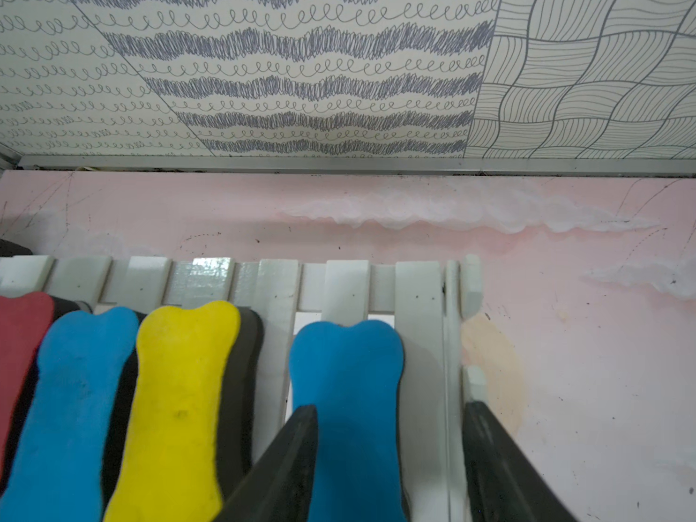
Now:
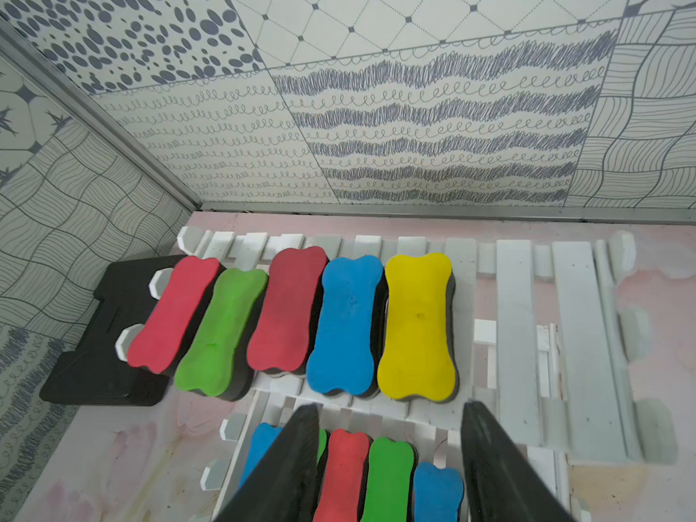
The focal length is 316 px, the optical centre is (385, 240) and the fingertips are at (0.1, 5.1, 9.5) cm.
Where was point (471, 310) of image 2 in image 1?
[284, 373]
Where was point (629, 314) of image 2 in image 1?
[466, 370]
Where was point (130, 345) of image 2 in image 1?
out of view
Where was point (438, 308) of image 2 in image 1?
[210, 400]
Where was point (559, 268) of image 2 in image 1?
[401, 301]
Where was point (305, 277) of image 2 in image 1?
[12, 351]
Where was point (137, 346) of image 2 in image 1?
out of view
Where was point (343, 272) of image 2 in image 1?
[75, 340]
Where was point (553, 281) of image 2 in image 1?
[394, 317]
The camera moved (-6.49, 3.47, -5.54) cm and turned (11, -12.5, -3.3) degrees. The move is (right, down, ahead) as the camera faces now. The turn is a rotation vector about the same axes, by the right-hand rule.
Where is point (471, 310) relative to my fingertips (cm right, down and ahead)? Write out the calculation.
Same point in image 1: (284, 373)
Lens distortion: small
With the camera's turn undone = (284, 373) rotated by (-11, 12.5, 3.3) degrees = (340, 438)
Parallax in x = 340 − 471 = -131 px
Pixels from centre = 340 − 385 = -45 px
Depth = (focal length × move right − pixels from centre × move ahead) / parallax = (316 × (-6.49) − (-45) × (-5.54)) / (-131) = (-2050.84 − 249.3) / (-131) = -2300.14 / (-131) = 17.6 cm
Right of the camera ≈ 4.8 cm
Down from the camera ≈ 3.6 cm
From the fingertips = (right, down, depth) − fingertips = (4.8, 3.6, 17.6) − (0.1, 5.1, 9.5) = (4.7, -1.5, 8.1) cm
Would closing now pinch that exact spot? no
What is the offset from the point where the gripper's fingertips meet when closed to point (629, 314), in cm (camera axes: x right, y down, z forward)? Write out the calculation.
Same point in image 1: (466, 370)
Lens distortion: small
With the camera's turn undone = (466, 370) rotated by (-11, 12.5, 3.3) degrees = (548, 472)
Parallax in y = 472 − 314 = 158 px
Pixels from centre = 472 − 240 = 232 px
Depth = (focal length × move down − pixels from centre × move ahead) / parallax = (316 × 3.47 − 232 × (-5.54)) / 158 = (1096.52 − (-1285.28)) / 158 = 2381.8 / 158 = 15.1 cm
Right of the camera ≈ 11.7 cm
Down from the camera ≈ 3.3 cm
From the fingertips = (right, down, depth) − fingertips = (11.7, 3.3, 15.1) − (0.1, 5.1, 9.5) = (11.6, -1.8, 5.6) cm
Would closing now pinch that exact spot? no
